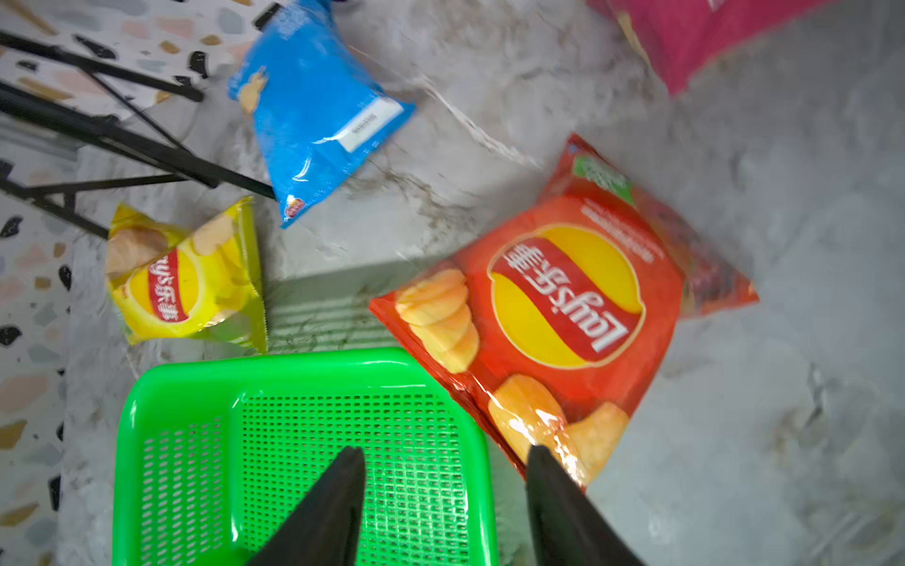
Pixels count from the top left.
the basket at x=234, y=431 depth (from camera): 38.1 cm
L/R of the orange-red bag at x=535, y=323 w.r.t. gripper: Right
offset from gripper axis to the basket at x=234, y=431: Left: 25.7 cm, then down: 23.3 cm
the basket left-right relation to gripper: Left
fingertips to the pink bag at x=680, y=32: Right: 13.9 cm, then up: 12.8 cm, then forward: 17.1 cm
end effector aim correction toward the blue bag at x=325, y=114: Left: 11.3 cm, then up: 8.5 cm
